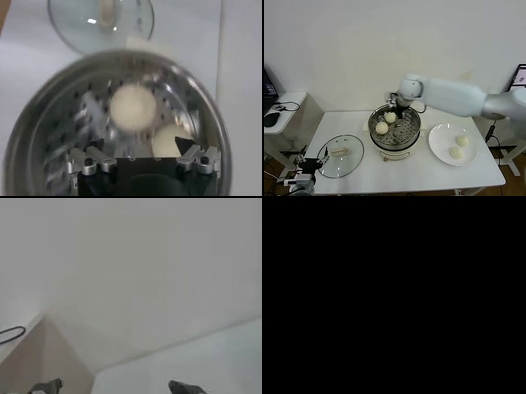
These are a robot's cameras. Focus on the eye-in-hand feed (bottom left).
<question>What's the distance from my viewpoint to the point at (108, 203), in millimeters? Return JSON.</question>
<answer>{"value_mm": 617}</answer>
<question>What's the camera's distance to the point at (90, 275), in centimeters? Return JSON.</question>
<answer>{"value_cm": 66.0}</answer>
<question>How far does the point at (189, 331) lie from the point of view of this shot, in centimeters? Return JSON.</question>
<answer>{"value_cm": 67.5}</answer>
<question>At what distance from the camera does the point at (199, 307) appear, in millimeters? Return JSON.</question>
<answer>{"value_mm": 660}</answer>
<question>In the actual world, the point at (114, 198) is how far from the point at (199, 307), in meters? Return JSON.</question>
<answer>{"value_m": 0.311}</answer>
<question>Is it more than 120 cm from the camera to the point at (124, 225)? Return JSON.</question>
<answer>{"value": false}</answer>
